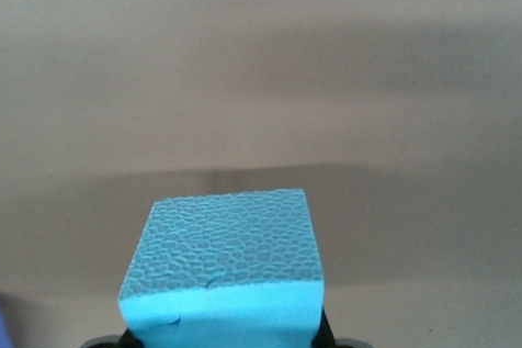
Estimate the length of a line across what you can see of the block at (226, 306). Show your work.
Real span ~ 5.6 cm
Edge pixels: (120, 306), (321, 306)
Span in pixels = 321 - 120 = 201 px
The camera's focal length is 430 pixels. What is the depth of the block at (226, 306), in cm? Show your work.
Depth = focal length * real span / span in pixels = 430 * 5.6 / 201 = 12.0 cm
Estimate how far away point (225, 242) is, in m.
0.135
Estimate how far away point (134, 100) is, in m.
0.202
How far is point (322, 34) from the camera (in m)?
0.194
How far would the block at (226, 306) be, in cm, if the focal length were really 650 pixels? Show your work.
Depth = focal length * real span / span in pixels = 650 * 5.6 / 201 = 18.1 cm
